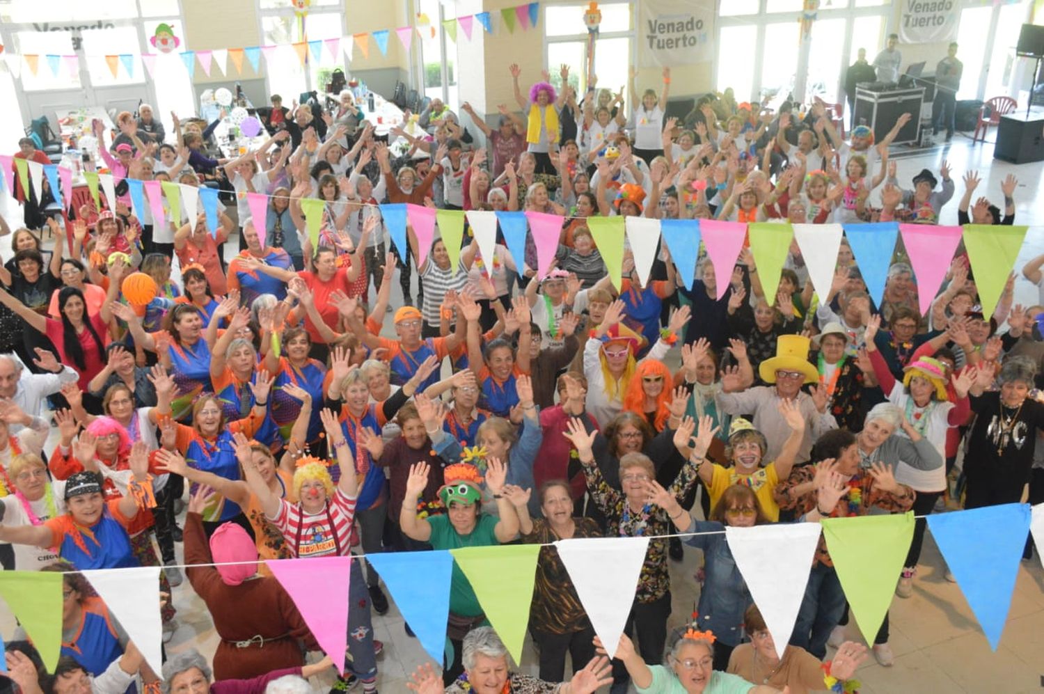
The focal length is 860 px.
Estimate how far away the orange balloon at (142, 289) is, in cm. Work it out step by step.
Edges: (120, 289), (158, 289)
Actual span ≈ 24.6 cm
Span in pixels = 158 − 120 = 38 px
Depth = focal length × actual span ÷ span in pixels = 860 × 24.6 ÷ 38 = 556.7 cm
